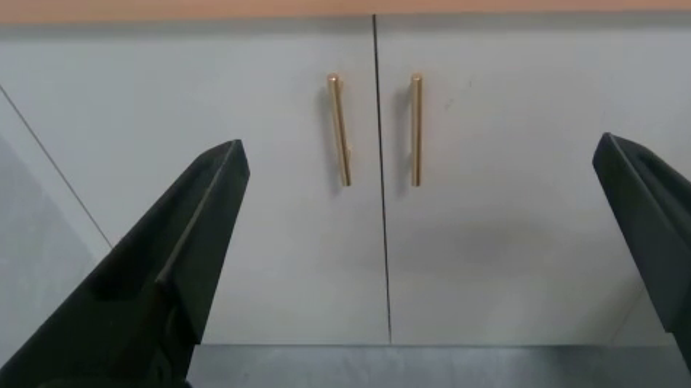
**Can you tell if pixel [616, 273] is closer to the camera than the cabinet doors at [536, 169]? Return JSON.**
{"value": false}

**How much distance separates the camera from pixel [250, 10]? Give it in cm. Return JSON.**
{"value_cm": 37.2}

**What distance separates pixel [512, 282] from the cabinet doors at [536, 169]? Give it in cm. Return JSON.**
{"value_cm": 21.3}

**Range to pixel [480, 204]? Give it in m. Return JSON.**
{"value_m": 0.525}

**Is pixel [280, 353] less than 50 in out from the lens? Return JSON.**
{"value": true}

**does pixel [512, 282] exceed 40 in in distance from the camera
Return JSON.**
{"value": false}

